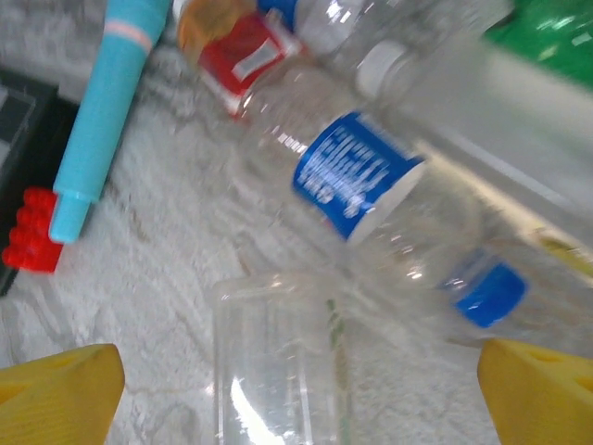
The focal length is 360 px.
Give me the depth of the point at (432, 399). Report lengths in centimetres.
18.0 cm
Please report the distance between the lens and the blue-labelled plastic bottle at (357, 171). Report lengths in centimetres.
16.1 cm
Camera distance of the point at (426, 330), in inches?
7.4 in
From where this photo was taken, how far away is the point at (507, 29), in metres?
0.168 m
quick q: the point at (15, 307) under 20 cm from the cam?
no
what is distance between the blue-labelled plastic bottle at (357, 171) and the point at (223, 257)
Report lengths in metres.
0.119 m
